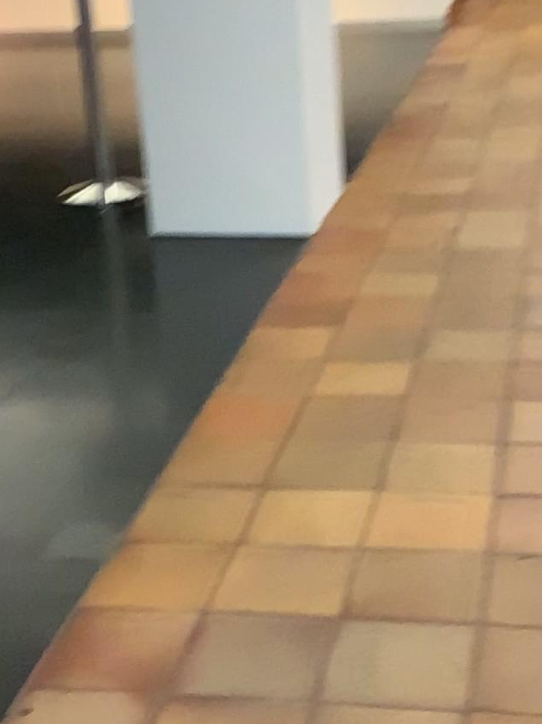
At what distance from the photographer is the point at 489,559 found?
2550mm

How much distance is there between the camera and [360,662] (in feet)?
7.48

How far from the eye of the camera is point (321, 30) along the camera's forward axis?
4.59 m

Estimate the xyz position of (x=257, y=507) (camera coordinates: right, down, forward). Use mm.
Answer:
(-27, 296, 2809)

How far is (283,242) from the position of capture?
4.50 m

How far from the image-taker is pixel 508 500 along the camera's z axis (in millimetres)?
2748

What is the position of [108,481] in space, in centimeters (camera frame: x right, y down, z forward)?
(-35, 26, 297)

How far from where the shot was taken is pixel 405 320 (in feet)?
12.3

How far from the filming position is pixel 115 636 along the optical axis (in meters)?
2.41

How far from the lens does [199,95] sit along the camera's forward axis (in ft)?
15.2

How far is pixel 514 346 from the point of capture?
350cm

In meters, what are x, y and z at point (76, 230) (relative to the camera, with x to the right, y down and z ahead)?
(-0.68, -0.46, 4.79)
